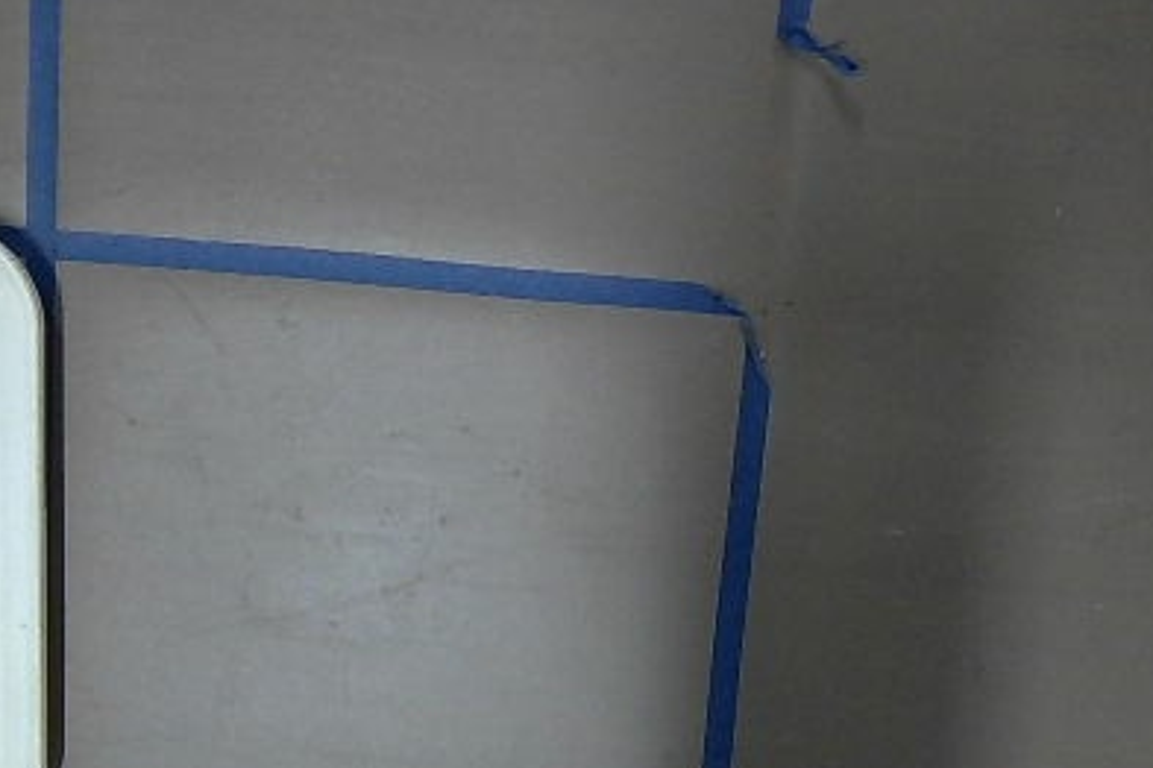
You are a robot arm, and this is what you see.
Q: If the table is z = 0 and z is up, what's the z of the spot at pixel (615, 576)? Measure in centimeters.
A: 0.0 cm
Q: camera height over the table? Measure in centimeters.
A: 44.8 cm
